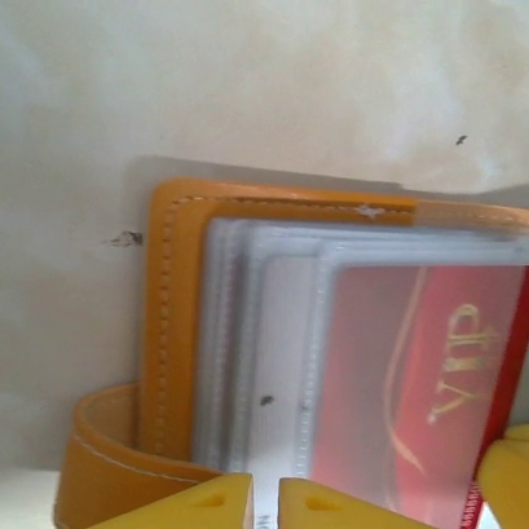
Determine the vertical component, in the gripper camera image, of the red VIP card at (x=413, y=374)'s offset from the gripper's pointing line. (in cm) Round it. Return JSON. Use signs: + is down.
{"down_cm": -1}
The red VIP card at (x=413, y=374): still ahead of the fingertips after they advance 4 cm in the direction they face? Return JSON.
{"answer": false}
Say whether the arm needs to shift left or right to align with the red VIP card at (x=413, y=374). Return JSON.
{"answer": "right"}
